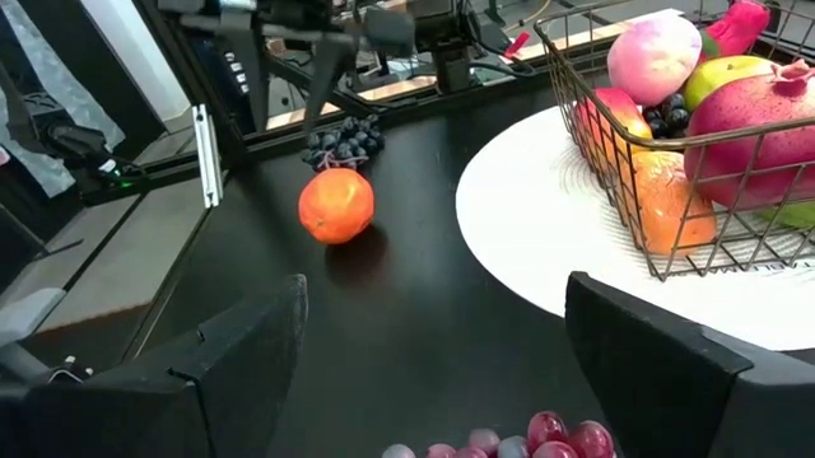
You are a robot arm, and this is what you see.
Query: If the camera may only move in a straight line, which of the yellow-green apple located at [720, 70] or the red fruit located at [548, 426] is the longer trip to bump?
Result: The yellow-green apple.
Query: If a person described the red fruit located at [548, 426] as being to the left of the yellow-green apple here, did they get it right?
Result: Yes.
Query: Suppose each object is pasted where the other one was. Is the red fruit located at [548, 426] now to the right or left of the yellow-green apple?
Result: Right.
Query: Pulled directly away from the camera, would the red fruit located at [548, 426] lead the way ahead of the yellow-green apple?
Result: No.
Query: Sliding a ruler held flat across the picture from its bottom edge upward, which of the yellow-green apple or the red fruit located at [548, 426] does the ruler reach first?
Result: The red fruit.
